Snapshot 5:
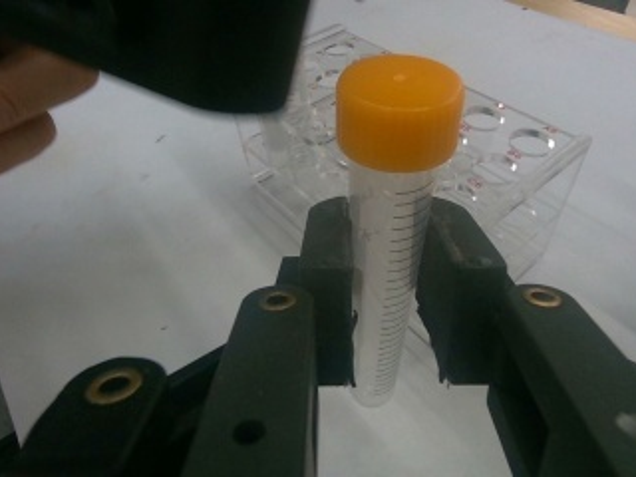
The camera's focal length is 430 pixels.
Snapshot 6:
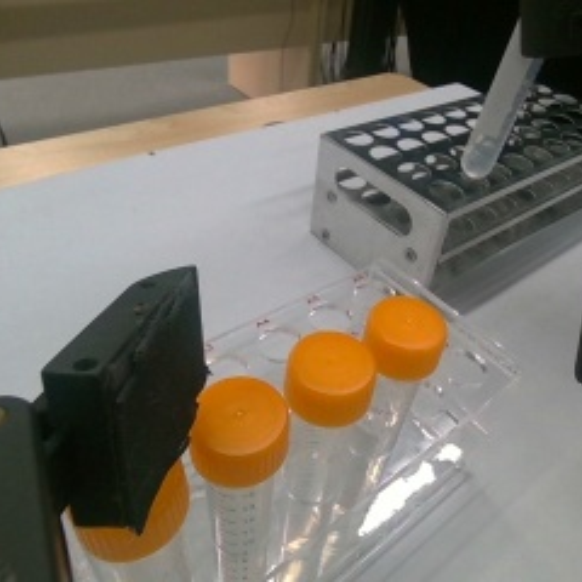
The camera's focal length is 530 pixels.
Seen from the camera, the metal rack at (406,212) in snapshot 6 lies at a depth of 0.31 metres.
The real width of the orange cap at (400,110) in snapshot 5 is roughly 0.02 metres.
